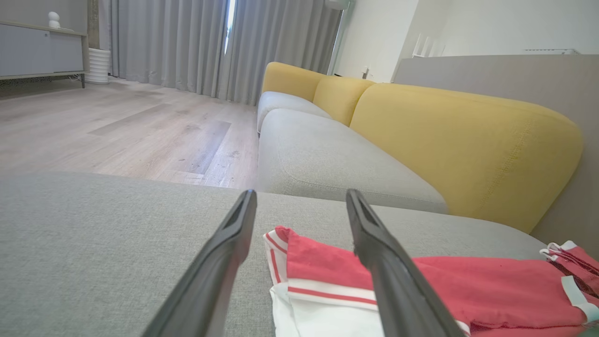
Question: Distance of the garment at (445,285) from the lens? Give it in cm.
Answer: The garment at (445,285) sits about 23.2 cm away.

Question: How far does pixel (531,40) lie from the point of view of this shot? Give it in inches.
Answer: 41.8 in from the camera.

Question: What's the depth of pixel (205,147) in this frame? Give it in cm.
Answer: About 153.0 cm from the camera.

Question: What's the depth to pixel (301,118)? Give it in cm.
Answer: 123.6 cm or so.

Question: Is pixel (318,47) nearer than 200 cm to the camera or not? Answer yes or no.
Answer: No

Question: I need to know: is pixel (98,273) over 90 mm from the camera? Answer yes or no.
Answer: Yes

